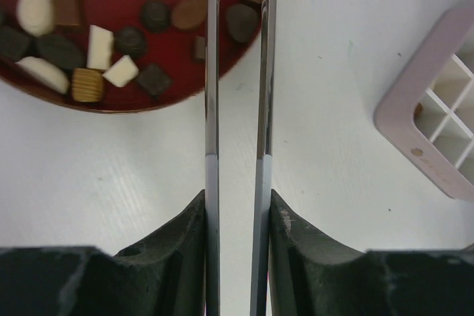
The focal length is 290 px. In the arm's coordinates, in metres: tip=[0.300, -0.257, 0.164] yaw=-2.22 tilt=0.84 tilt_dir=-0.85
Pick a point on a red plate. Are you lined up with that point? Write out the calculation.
Red plate: at (112, 14)
Spot straight below the gripper: (207, 167)
Error right in the picture ≈ -0.087 m
Error up in the picture ≈ 0.143 m
Picture right, in the arm's axes = (cos(yaw), sin(yaw)) = (cos(-2.22), sin(-2.22)) = (-0.605, -0.797)
Picture up, in the arm's axes = (-sin(yaw), cos(yaw)) = (0.797, -0.605)
Move = error right × picture right + error up × picture up = -0.087 × (-0.605, -0.797) + 0.143 × (0.797, -0.605) = (0.167, -0.017) m
Goal = tip + move = (0.300, -0.257) + (0.167, -0.017) = (0.467, -0.274) m
Length of the move = √(0.167² + (-0.017)²) = 0.168 m
Lined up (within 0.02 m)? 0.168 ≥ 0.02, so no
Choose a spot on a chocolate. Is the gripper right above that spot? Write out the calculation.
Chocolate: at (130, 39)
Spot straight below the gripper: (207, 167)
Error right in the picture ≈ -0.070 m
Error up in the picture ≈ 0.117 m
Picture right, in the arm's axes = (cos(yaw), sin(yaw)) = (cos(-2.22), sin(-2.22)) = (-0.605, -0.797)
Picture up, in the arm's axes = (-sin(yaw), cos(yaw)) = (0.797, -0.605)
Move = error right × picture right + error up × picture up = -0.070 × (-0.605, -0.797) + 0.117 × (0.797, -0.605) = (0.136, -0.015) m
Goal = tip + move = (0.300, -0.257) + (0.136, -0.015) = (0.436, -0.272) m
Length of the move = √(0.136² + (-0.015)²) = 0.137 m
Lined up (within 0.02 m)? 0.137 ≥ 0.02, so no
